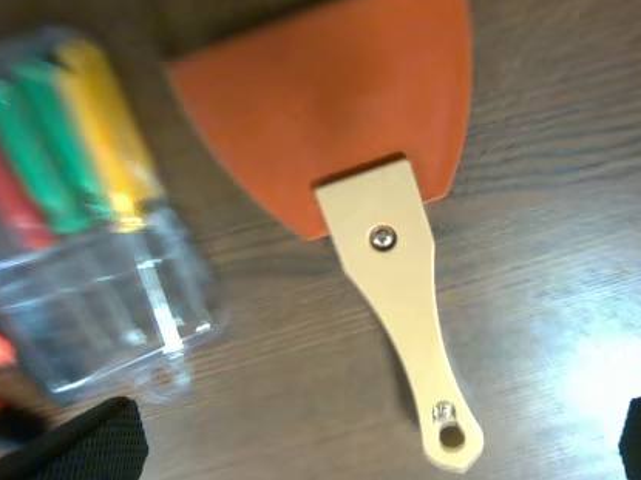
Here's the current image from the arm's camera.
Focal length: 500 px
(1) Tell me which of point [411, 99] and point [478, 397] is more distant from the lens.
Solution: Point [478, 397]
(2) Please determine how far apart point [478, 397] and point [411, 99] are. (Unit: mm)
Solution: About 130mm
(3) Point [234, 298] from point [331, 310], distance? (Unit: mm)
Solution: About 40mm
(4) Estimate how far from the lens point [234, 298] is. (Unit: mm)
Solution: About 210mm
(5) What's the range from the camera to point [247, 270]? (Unit: mm)
Solution: About 206mm
(6) Give me the range from the camera to point [331, 310]. (Unit: mm)
Solution: About 208mm
